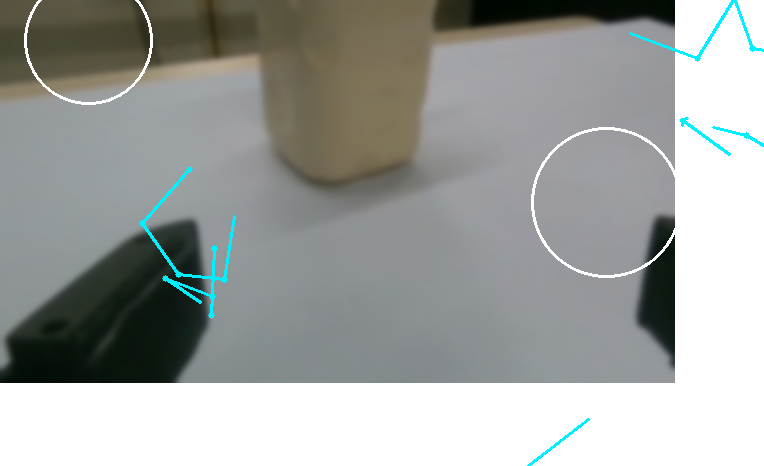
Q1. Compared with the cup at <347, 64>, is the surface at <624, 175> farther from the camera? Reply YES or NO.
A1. YES

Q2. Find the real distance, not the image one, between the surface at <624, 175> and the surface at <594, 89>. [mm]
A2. Approx. 155 mm

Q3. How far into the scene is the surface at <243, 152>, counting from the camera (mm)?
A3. Approx. 325 mm

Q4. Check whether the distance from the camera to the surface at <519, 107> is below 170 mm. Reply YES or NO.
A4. NO

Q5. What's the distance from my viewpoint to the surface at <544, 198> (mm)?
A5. Approx. 288 mm

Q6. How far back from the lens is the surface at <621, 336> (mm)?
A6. Approx. 200 mm

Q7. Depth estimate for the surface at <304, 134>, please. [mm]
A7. Approx. 274 mm

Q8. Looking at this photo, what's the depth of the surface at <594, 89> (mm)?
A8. Approx. 435 mm

